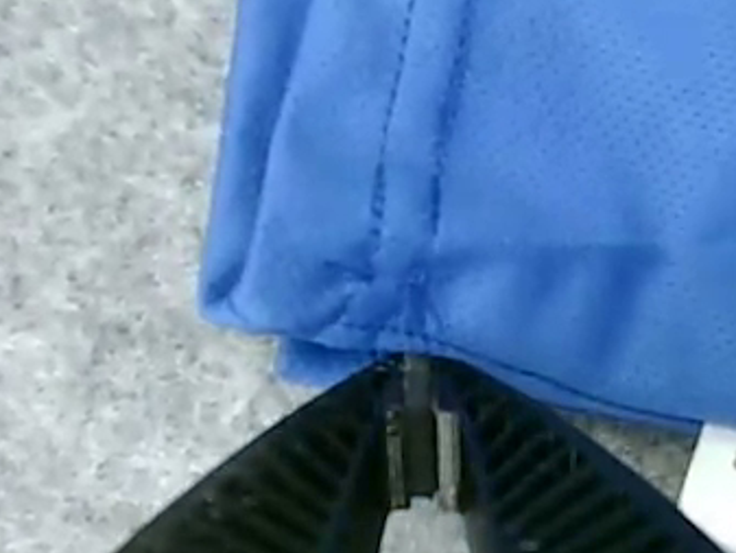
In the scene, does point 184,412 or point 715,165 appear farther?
point 184,412

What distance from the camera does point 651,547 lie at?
0.093m

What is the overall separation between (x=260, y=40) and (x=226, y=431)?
5.2cm

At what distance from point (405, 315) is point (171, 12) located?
0.049 meters

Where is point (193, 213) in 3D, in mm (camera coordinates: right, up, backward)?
(-23, 8, -133)

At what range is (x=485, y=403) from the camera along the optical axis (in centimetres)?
11.7

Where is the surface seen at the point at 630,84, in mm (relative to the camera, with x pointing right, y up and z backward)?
(32, 23, -117)

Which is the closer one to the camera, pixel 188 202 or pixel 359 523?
pixel 359 523

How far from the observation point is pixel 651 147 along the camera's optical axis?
0.117 m

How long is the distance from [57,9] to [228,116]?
2.6 centimetres

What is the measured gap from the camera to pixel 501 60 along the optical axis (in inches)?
4.67

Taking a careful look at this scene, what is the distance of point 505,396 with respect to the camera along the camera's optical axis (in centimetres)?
11.8

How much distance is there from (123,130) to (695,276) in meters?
0.075

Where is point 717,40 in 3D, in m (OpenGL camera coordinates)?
(0.043, 0.029, -0.118)

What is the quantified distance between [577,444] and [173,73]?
0.225 ft

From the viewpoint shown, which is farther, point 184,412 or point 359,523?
point 184,412

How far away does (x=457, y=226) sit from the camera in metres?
0.122

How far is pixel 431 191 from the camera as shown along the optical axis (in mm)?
121

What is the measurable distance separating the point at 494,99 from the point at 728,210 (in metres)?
0.032

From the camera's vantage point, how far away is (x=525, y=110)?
0.391 ft

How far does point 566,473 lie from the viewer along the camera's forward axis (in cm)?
10.4
